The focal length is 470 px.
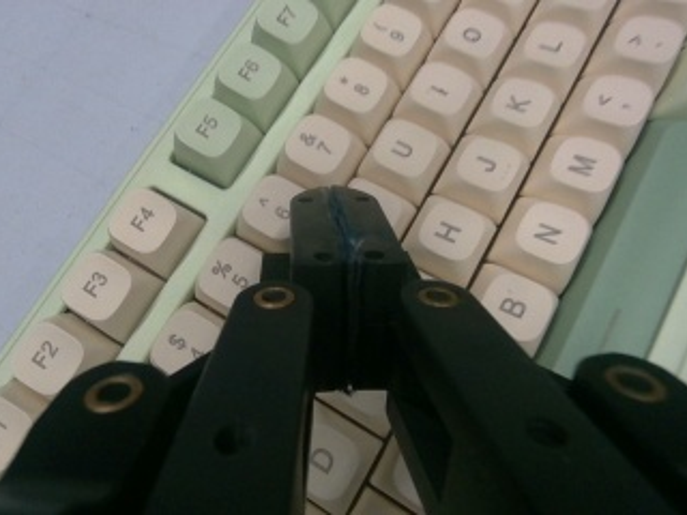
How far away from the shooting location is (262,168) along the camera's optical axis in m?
0.118

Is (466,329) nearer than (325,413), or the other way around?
(466,329)

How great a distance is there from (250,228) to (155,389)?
0.053 metres

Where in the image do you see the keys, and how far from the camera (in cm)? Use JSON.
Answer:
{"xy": [537, 129], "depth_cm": 11.5}

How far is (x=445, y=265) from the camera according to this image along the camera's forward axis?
0.347ft

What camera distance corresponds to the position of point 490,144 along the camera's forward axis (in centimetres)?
11.4

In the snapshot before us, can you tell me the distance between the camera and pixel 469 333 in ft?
0.231

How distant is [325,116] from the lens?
118 mm

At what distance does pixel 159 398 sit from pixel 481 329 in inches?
1.85

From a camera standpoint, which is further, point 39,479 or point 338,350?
point 338,350

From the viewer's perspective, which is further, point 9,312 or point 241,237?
point 9,312

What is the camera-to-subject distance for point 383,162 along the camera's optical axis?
114 mm

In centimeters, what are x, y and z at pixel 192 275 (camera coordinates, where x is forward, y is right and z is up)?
(11.1, -3.7, -0.4)

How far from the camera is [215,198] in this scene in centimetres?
11.9

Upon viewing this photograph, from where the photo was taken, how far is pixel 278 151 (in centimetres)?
11.9

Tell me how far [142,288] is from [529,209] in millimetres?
91

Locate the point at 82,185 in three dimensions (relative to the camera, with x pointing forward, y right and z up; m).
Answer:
(0.161, -0.095, 0.026)

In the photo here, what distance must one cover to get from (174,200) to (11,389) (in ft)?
0.191
